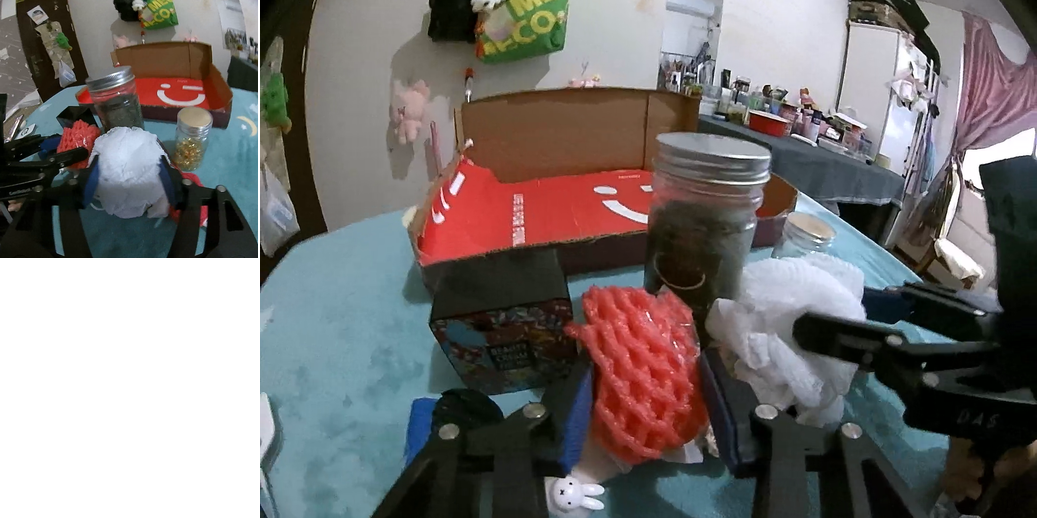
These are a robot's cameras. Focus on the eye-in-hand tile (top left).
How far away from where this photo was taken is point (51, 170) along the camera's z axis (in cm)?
10.2

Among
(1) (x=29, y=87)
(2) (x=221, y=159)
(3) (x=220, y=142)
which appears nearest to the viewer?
(2) (x=221, y=159)

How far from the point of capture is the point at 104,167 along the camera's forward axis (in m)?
0.09

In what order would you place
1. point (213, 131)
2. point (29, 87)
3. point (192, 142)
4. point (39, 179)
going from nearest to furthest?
point (39, 179) < point (192, 142) < point (213, 131) < point (29, 87)

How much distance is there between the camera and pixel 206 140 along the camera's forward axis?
0.12 meters

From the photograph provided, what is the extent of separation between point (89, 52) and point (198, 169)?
5.787 ft

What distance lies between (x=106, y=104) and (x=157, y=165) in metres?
0.08

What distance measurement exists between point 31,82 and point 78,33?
0.96 m

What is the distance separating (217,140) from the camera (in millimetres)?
170

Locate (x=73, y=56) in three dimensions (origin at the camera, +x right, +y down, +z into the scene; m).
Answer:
(-0.740, -0.962, 1.308)

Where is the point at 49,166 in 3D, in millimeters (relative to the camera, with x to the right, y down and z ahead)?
(-81, 39, 102)

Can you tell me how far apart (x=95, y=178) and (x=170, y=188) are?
0.186 feet

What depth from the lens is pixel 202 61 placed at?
310mm

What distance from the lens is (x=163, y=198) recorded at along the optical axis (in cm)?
9.7

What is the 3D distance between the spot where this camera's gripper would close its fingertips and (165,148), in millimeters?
80

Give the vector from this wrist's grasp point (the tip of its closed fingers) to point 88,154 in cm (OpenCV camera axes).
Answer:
(-5.3, -0.1, 1.8)

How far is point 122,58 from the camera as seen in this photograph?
0.43 metres

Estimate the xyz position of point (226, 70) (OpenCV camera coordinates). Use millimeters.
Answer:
(987, -583, 832)

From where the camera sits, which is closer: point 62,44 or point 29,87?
point 29,87

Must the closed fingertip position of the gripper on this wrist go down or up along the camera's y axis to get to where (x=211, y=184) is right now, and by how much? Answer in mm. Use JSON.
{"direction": "down", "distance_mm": 39}

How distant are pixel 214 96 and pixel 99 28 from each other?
4.996 feet

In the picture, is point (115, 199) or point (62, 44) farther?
point (62, 44)

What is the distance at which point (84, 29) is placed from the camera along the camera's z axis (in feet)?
3.73

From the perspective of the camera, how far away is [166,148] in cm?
18.6

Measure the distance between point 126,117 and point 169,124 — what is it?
4.70 inches

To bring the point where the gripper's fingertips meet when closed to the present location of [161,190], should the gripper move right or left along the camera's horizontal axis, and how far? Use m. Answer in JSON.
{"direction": "right", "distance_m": 0.027}

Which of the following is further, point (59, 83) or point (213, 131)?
point (59, 83)
